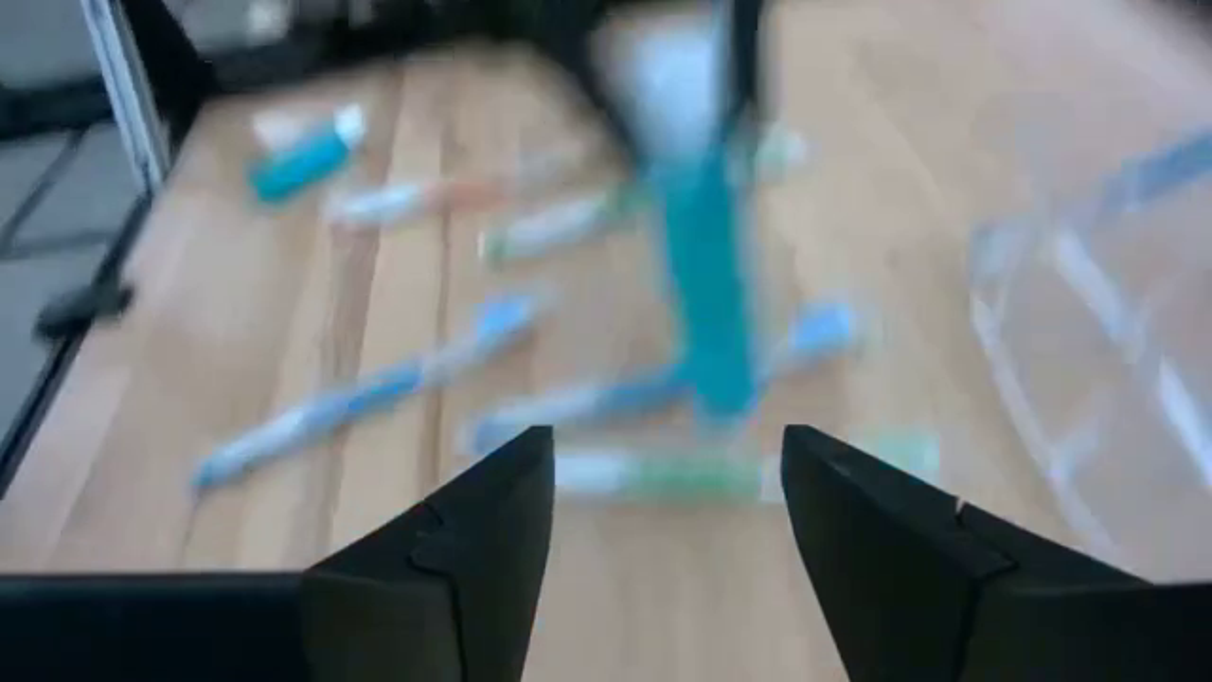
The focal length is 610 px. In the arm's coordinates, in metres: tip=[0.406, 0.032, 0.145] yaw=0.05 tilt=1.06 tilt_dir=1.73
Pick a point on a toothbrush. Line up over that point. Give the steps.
Toothbrush: at (506, 319)
Where the gripper would land: (717, 645)
Error right in the picture ≈ -0.088 m
Error up in the picture ≈ 0.150 m
Picture right, in the arm's axes = (cos(yaw), sin(yaw)) = (cos(0.05), sin(0.05)) = (0.999, 0.050)
Picture up, in the arm's axes = (-sin(yaw), cos(yaw)) = (-0.050, 0.999)
Move = error right · picture right + error up · picture up = -0.088 · (0.999, 0.050) + 0.150 · (-0.050, 0.999) = (-0.095, 0.145) m
Goal = tip + move = (0.406, 0.032) + (-0.095, 0.145) = (0.311, 0.177) m
Length of the move = √((-0.095)² + 0.145²) = 0.173 m
Lined up already (within 0.02 m)? 0.173 ≥ 0.02, so no
